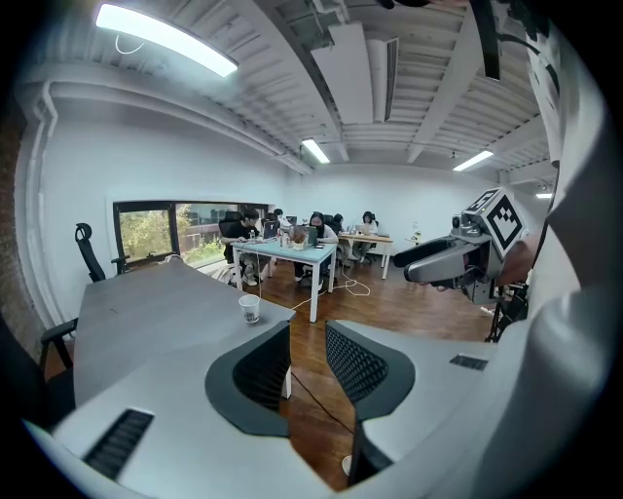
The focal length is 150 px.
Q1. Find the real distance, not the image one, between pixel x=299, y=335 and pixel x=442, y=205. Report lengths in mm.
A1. Looks like 4640 mm.

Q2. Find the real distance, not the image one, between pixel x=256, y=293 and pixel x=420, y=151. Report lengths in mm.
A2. Looks like 4377 mm.

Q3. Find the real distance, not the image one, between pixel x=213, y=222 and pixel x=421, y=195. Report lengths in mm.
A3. Looks like 5114 mm.

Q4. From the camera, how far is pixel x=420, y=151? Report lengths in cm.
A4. Estimated at 251.2 cm.

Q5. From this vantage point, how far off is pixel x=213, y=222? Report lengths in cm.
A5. About 259.8 cm from the camera.

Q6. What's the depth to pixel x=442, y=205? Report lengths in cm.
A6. I'd say 313.4 cm.

